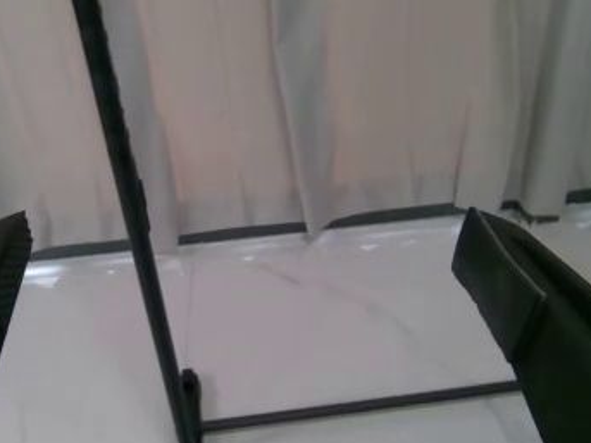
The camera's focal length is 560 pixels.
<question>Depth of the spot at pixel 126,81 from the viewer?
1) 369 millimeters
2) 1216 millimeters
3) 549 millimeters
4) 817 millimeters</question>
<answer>2)</answer>
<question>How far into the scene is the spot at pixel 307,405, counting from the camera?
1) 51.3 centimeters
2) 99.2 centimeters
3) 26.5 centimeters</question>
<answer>2)</answer>
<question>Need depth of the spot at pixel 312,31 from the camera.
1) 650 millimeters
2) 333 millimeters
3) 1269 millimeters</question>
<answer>3)</answer>
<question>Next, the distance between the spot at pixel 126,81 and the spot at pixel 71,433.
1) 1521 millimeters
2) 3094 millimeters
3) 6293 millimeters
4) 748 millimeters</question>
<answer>4)</answer>
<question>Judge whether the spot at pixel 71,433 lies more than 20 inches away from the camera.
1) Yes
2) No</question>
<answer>1)</answer>
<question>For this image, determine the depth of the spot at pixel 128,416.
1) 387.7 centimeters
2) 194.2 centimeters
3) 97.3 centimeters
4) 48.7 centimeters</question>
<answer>3)</answer>
